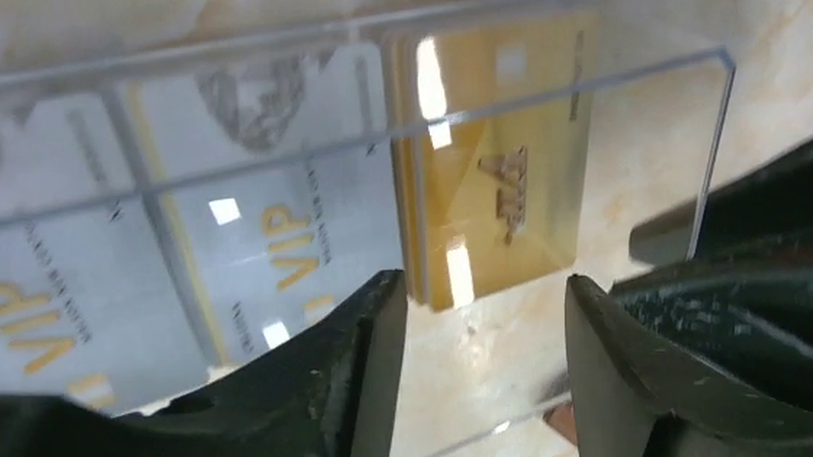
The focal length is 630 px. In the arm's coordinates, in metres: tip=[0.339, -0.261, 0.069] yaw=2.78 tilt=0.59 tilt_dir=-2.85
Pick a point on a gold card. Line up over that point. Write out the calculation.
Gold card: at (489, 173)
Spot straight below the gripper: (417, 218)
Offset right in the picture: about 0.024 m
Offset up in the picture: about 0.008 m
Picture right, in the arm's axes = (cos(yaw), sin(yaw)) = (cos(2.78), sin(2.78)) = (-0.935, 0.354)
Picture up, in the arm's axes = (-sin(yaw), cos(yaw)) = (-0.354, -0.935)
Move = offset right * picture right + offset up * picture up = 0.024 * (-0.935, 0.354) + 0.008 * (-0.354, -0.935) = (-0.025, 0.001) m
Goal = tip + move = (0.339, -0.261) + (-0.025, 0.001) = (0.314, -0.260) m
Distance to move = sqrt((-0.025)^2 + 0.001^2) = 0.025 m
Already lined up (within 0.02 m)? 0.025 >= 0.02, so no
